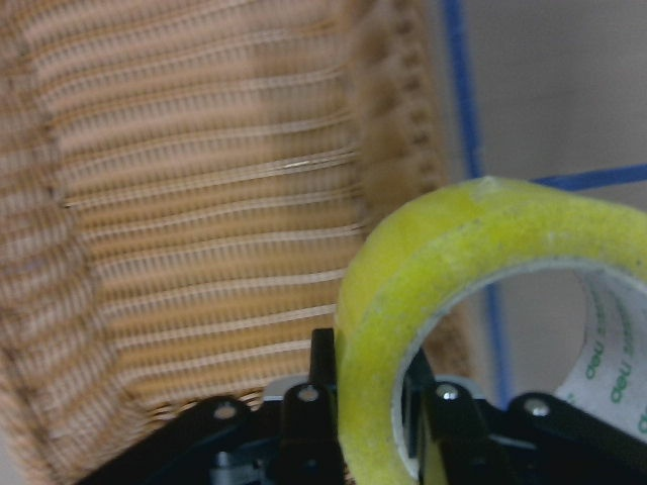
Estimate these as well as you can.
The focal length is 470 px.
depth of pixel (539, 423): 10cm
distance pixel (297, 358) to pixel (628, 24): 26cm
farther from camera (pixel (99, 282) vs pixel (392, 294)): Pixel (99, 282)
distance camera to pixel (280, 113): 26cm
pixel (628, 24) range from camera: 25cm
